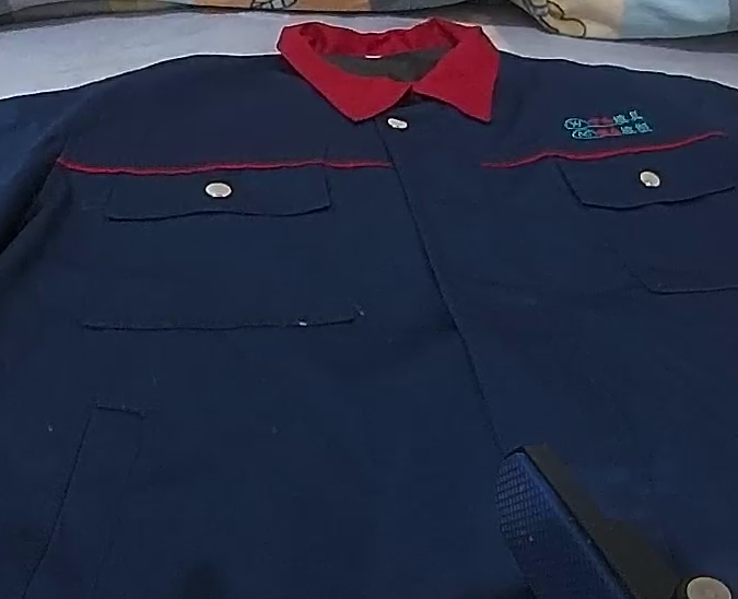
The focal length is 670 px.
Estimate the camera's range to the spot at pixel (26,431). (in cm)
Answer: 22.2
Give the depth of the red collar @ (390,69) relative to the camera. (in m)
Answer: 0.496
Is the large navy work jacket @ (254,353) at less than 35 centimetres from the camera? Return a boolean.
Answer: True
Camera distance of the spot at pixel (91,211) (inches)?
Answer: 12.6
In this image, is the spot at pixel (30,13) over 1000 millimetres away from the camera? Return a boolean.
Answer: False
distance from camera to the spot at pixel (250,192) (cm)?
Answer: 35.2
